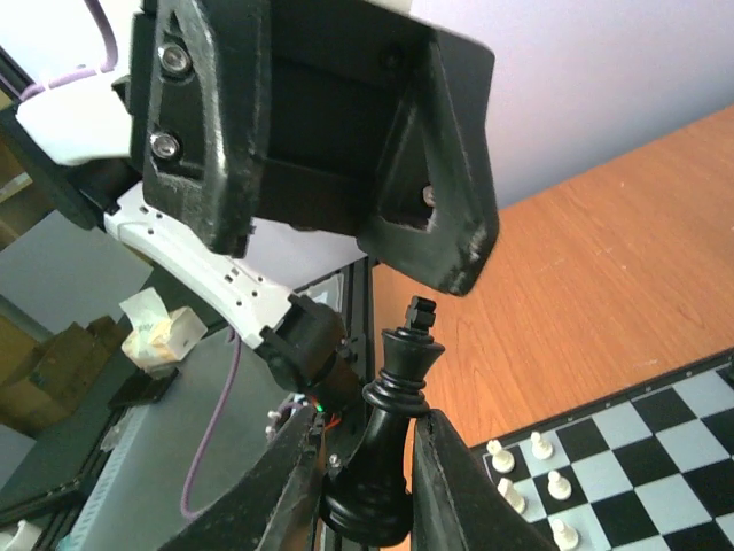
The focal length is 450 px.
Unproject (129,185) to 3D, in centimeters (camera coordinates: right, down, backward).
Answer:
(-23.4, -8.7, -43.9)

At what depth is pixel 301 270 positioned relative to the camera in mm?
817

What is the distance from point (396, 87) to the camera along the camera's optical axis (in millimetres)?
133

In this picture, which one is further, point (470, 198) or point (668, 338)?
point (668, 338)

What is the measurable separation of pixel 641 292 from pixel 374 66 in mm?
428

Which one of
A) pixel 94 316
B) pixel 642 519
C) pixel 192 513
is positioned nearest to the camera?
pixel 642 519

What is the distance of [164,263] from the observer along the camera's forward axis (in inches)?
17.49

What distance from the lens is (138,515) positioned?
0.590 metres

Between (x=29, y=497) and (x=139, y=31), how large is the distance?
89.9 centimetres

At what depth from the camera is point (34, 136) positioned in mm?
365

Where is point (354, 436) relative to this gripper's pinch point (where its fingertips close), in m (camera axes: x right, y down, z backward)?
(-0.003, -0.006, 0.021)

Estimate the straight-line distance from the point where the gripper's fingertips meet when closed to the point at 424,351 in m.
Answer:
0.020

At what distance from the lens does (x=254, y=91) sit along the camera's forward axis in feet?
0.256

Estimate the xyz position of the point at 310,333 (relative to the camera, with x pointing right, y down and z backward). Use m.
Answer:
(-0.058, 0.062, -0.466)

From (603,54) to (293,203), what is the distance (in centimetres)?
64.7

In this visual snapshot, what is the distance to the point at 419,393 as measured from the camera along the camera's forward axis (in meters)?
0.093

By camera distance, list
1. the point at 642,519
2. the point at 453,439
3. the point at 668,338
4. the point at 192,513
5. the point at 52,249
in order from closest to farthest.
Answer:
the point at 453,439 < the point at 642,519 < the point at 668,338 < the point at 192,513 < the point at 52,249

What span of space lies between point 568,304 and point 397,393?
44.8 cm

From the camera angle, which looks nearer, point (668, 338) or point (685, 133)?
point (668, 338)

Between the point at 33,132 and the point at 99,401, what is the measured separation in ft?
9.950

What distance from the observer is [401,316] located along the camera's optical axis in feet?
2.018

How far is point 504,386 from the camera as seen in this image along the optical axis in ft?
1.472

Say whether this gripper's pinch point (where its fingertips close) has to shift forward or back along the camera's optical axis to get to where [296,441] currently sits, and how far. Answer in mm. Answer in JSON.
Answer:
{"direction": "back", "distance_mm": 20}

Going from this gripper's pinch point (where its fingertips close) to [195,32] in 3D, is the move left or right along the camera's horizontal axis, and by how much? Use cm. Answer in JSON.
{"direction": "left", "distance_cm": 3.6}

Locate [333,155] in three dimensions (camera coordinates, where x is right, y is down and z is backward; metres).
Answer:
(-0.011, -0.037, -0.143)

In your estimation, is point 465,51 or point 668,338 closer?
point 465,51

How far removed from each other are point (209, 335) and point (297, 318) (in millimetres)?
485
